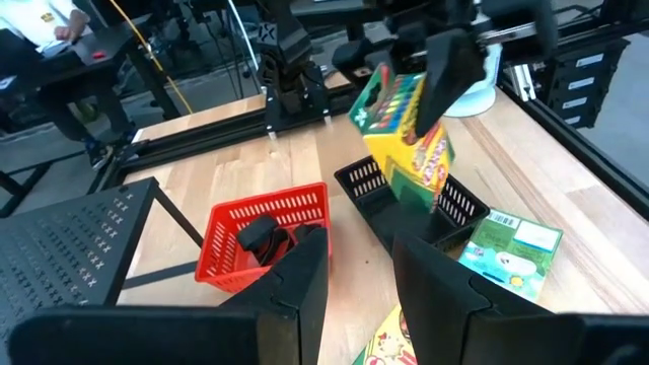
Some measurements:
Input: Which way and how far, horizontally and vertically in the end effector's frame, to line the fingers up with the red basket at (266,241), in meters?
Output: left by 0.084 meters, then down by 0.139 meters
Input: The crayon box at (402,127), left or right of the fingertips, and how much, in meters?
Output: right by 0.043 meters
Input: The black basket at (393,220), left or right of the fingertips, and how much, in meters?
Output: right by 0.072 meters
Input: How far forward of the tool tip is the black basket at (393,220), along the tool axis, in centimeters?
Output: ~27.4 centimeters
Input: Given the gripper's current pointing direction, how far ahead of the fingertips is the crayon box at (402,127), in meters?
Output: ~0.141 meters
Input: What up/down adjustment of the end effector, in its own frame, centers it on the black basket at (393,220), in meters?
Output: down by 0.125 meters
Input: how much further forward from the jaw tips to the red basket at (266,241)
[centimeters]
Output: ~24.6 centimeters
